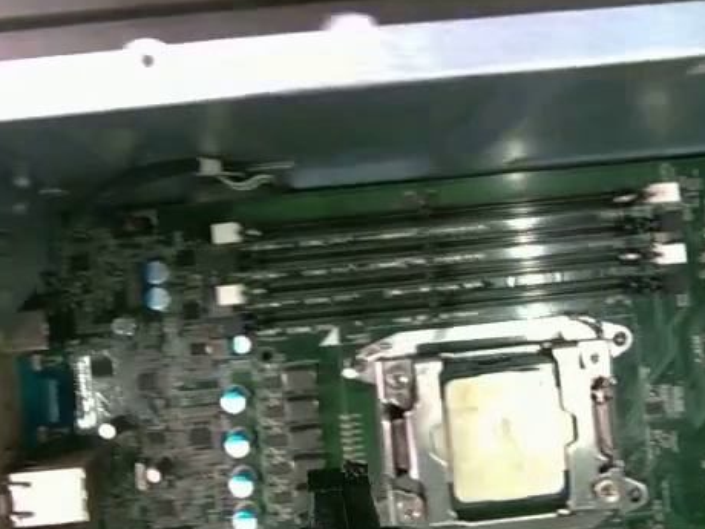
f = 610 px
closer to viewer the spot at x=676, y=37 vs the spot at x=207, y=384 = the spot at x=676, y=37
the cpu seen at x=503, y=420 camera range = 21.3 cm
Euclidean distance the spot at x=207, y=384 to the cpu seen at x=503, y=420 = 10.3 cm
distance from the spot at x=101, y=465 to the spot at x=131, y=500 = 1.7 cm
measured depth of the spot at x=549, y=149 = 19.5 cm
